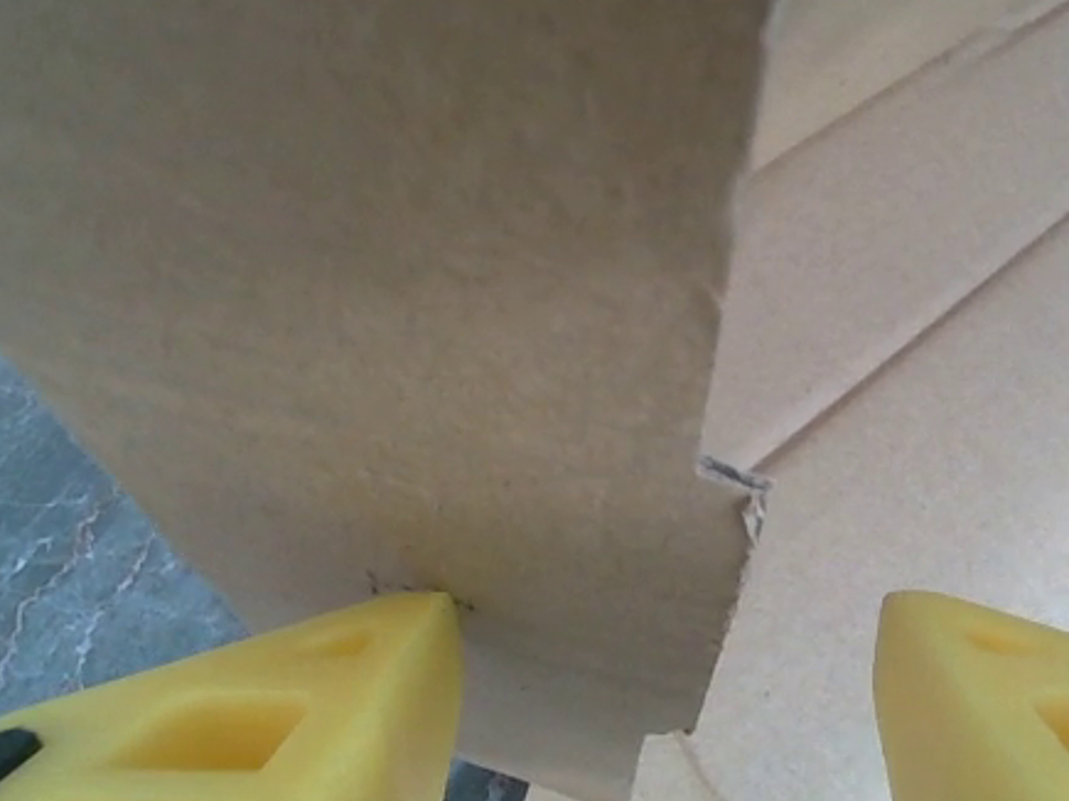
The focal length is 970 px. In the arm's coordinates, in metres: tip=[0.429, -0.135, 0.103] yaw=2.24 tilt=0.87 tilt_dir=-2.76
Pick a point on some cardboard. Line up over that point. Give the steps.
Cardboard: pixel (318, 20)
Going straight down, the gripper lands at: (666, 637)
Offset right in the picture ≈ -0.035 m
Offset up in the picture ≈ 0.029 m
Picture right, in the arm's axes = (cos(yaw), sin(yaw)) = (cos(2.24), sin(2.24)) = (-0.620, 0.784)
Picture up, in the arm's axes = (-sin(yaw), cos(yaw)) = (-0.784, -0.620)
Move = offset right * picture right + offset up * picture up = -0.035 * (-0.620, 0.784) + 0.029 * (-0.784, -0.620) = (-0.001, -0.045) m
Goal = tip + move = (0.429, -0.135) + (-0.001, -0.045) = (0.428, -0.180) m
Distance to move = sqrt((-0.001)^2 + (-0.045)^2) = 0.045 m
Already lined up (within 0.02 m)? 0.045 >= 0.02, so no
